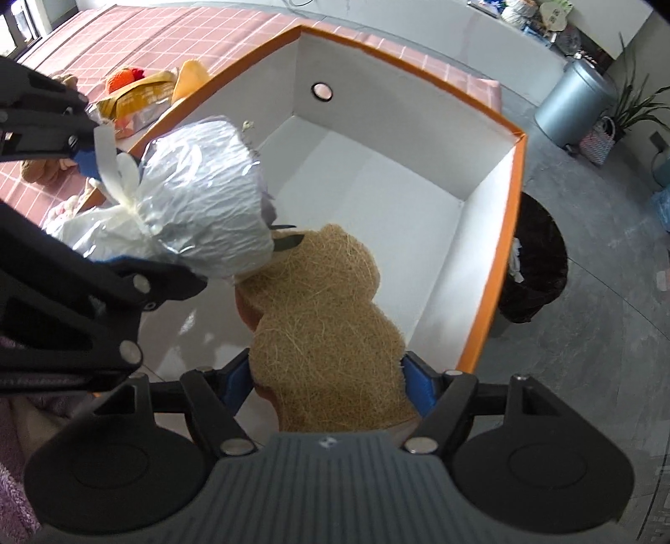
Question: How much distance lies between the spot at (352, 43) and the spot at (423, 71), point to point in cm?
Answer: approx. 6.1 centimetres

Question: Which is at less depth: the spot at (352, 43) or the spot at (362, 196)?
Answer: the spot at (352, 43)

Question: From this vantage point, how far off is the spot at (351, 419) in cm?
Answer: approx. 11.7 centimetres

